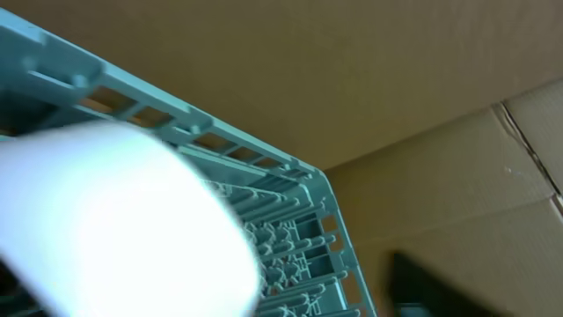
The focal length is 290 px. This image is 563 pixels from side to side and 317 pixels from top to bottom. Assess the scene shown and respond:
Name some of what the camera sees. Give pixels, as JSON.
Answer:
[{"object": "white cup", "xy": [115, 230]}]

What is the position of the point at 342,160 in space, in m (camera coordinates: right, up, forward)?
(0.127, -0.007, 0.569)

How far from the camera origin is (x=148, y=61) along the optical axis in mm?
246

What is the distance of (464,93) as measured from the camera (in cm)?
45.2

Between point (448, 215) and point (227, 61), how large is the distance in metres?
0.537

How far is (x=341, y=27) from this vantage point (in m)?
0.265

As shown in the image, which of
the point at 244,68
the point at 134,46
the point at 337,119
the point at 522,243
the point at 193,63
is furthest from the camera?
the point at 522,243

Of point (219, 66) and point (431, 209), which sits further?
point (431, 209)

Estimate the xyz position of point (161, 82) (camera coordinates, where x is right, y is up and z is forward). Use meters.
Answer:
(-0.112, 0.071, 0.272)

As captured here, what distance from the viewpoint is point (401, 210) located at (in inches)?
24.18

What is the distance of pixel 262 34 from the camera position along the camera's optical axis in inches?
9.89

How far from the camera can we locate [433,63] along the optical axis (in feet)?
1.184

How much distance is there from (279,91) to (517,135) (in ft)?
1.712

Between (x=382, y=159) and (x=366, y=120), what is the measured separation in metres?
0.236

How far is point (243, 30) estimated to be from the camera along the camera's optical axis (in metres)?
0.241

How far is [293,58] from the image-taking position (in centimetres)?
28.9

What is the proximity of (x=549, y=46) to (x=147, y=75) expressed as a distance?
1.685ft

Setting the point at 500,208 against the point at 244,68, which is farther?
the point at 500,208
